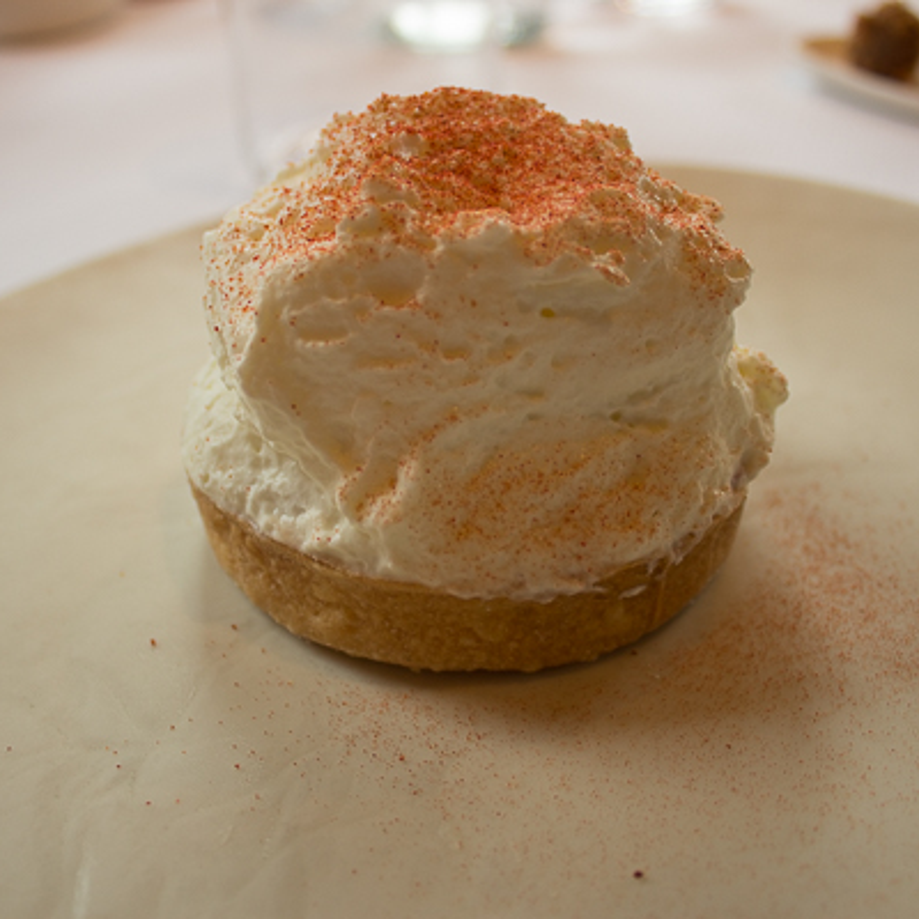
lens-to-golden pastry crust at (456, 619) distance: 8.2 in
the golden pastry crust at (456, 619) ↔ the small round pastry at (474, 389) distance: 1.4 in
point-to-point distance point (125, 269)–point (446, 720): 5.2 in
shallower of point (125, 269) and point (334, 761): point (334, 761)
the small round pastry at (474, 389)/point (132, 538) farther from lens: point (132, 538)
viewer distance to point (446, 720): 8.2 in
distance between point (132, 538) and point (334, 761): 2.4 in
